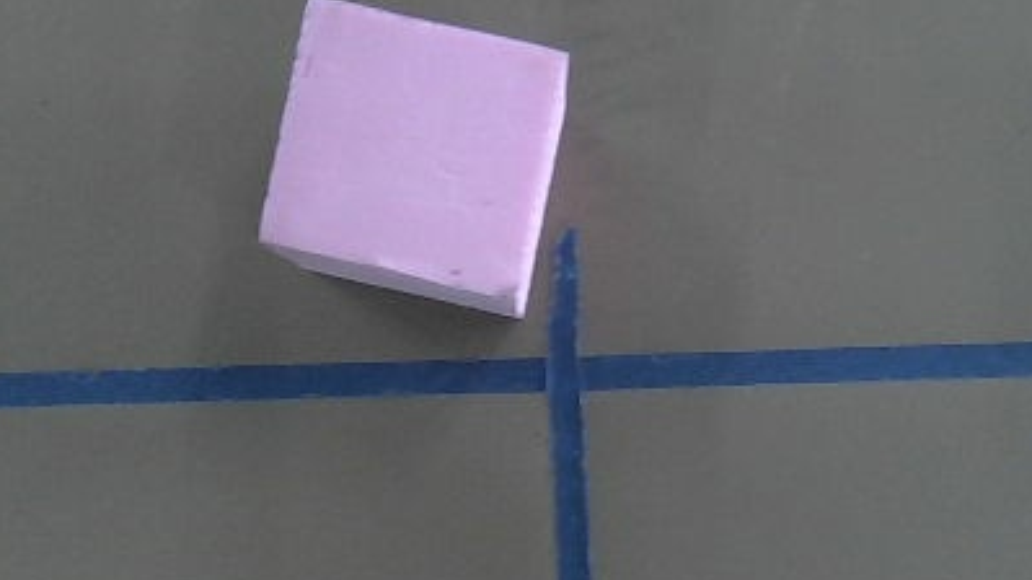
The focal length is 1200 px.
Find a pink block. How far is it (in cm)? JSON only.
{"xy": [412, 167], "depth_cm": 28.0}
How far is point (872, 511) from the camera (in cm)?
34.1
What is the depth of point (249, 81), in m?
0.339
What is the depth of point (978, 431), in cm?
34.1
